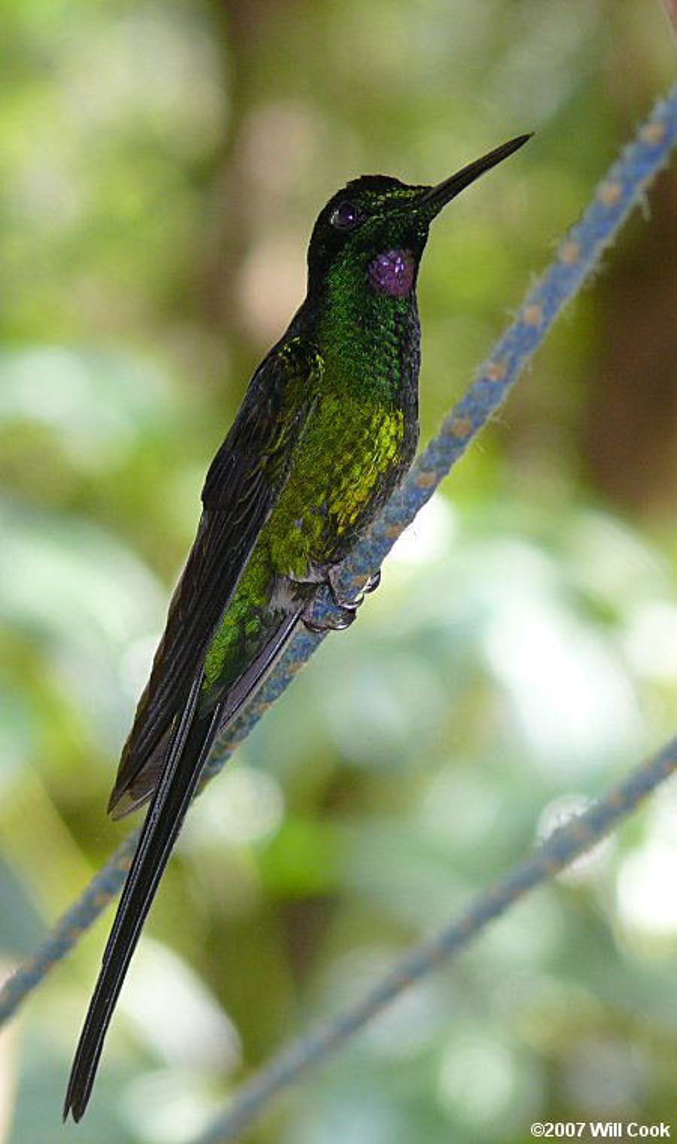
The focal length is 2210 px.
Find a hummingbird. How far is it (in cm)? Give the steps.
Location: (282, 519)
Opposite edges: (63, 1113), (522, 136)
Size in the image = sqrt((522 - 63)^2 + (1113 - 136)^2) = 1079 px
True size: about 16.3 cm
Depth = focal length * true size / size in the image = 2210 * 16.3 / 1079 = 33.4 cm
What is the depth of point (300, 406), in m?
0.33
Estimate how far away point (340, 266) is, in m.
0.34
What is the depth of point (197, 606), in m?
0.31
